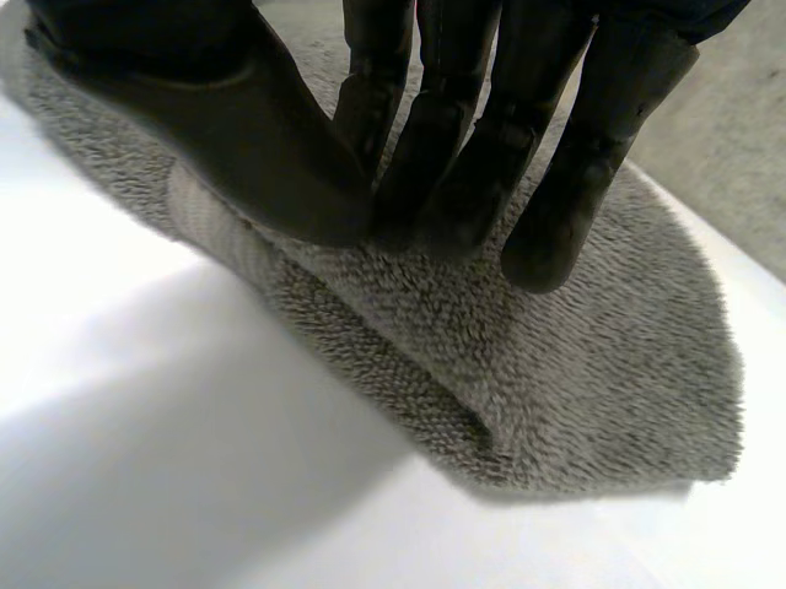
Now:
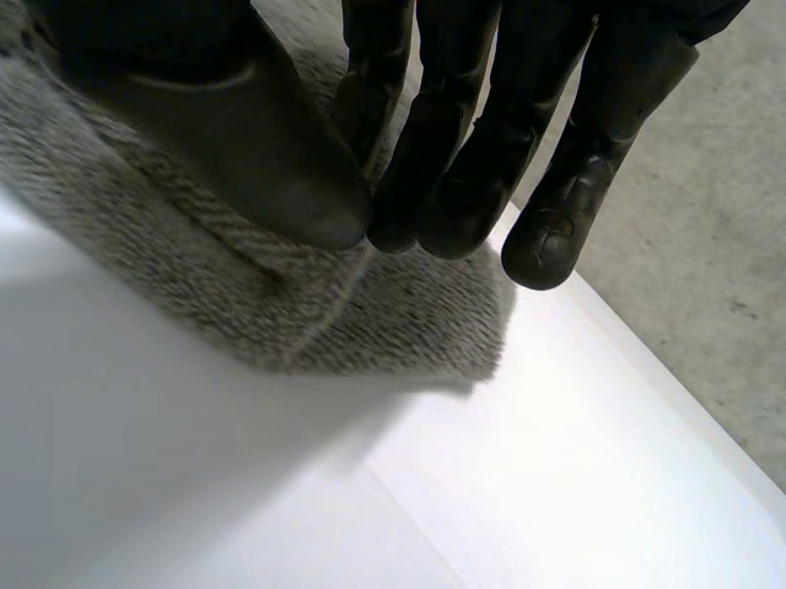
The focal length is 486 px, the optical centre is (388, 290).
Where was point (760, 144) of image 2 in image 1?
out of view
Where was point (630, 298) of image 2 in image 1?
out of view
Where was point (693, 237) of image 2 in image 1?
out of view
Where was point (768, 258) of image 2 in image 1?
out of view
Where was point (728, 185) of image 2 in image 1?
out of view
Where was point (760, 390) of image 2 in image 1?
out of view
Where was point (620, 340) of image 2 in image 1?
out of view
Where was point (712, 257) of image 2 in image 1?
out of view
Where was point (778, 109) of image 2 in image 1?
out of view
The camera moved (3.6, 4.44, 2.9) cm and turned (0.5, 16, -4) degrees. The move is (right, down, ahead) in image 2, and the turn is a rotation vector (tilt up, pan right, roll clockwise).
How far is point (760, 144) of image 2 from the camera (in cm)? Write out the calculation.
Same point in image 1: out of view, so can't triangulate
Depth by eye ≈ 51.6 cm
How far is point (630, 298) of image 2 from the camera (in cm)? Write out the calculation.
Same point in image 1: out of view, so can't triangulate
Depth by eye ≈ 60.2 cm
